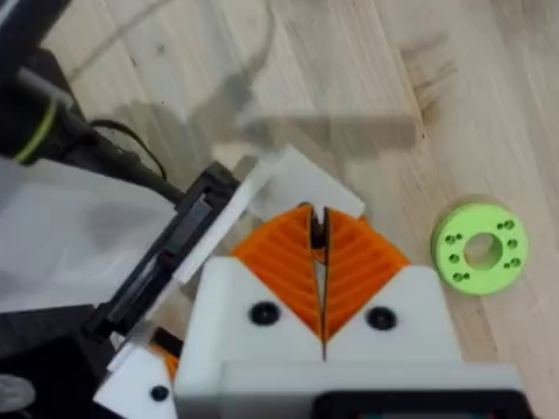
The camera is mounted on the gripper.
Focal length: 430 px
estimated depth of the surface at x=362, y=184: 401 mm
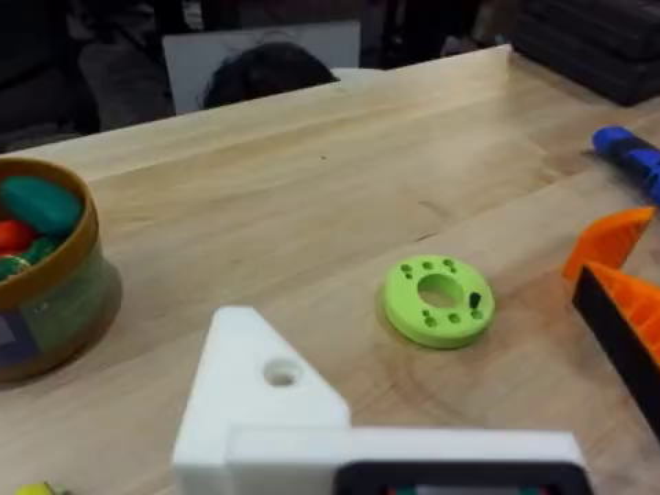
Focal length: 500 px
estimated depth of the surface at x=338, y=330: 393 mm
